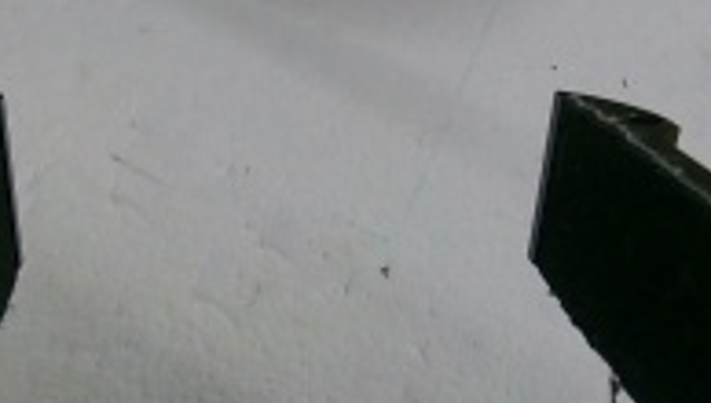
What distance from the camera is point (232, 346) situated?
0.157 metres

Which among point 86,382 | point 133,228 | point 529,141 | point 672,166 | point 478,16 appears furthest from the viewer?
point 478,16

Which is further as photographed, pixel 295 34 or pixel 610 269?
pixel 295 34

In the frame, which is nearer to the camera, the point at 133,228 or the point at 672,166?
the point at 672,166

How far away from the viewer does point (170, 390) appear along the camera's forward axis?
0.486ft

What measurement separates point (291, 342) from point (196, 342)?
0.019 meters

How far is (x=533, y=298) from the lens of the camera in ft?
0.605

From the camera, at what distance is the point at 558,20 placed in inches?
9.71

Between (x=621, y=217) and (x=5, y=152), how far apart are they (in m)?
0.083

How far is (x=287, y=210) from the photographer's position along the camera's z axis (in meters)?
0.179

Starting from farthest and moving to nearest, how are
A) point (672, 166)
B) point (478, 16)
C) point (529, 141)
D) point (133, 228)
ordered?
point (478, 16), point (529, 141), point (133, 228), point (672, 166)

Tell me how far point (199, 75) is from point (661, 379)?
13.4 cm

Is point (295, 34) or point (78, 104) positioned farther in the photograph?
point (295, 34)

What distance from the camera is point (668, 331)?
0.093 m

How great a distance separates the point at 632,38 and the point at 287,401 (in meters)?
0.159

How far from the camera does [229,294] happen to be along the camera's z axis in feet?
0.535

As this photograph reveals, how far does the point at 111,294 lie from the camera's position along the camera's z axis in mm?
155

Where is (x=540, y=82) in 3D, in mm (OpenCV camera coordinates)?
(49, -32, 227)

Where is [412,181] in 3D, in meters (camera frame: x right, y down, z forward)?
(0.013, -0.005, 0.195)

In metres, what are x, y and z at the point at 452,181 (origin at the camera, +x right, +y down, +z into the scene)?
(0.022, -0.005, 0.198)

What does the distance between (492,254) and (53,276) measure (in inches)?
3.83

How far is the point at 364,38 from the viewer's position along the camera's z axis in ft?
0.721

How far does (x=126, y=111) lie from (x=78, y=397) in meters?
0.071
